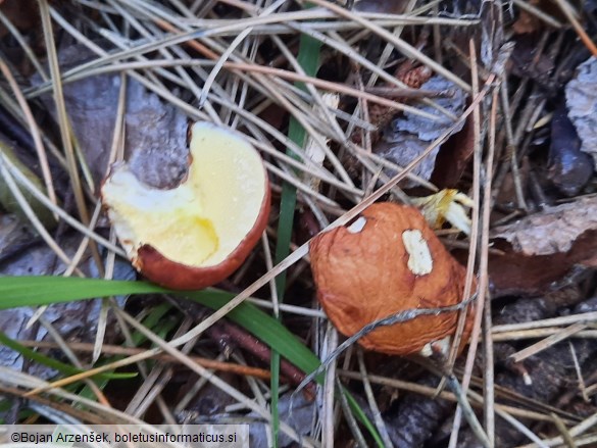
Prompt: Where along the depth axis is the reddish brown mushroom cap near (387, 279), counting from the camera, in cm? Return JSON.
Response: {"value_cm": 19.6}

Prompt: Quick one: depth of the point at (328, 242), in cm? Return JSON.
Response: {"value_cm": 19.9}

Prompt: What is the depth value of the mushroom near (193, 212), in cm? Return JSON.
Response: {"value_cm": 20.7}

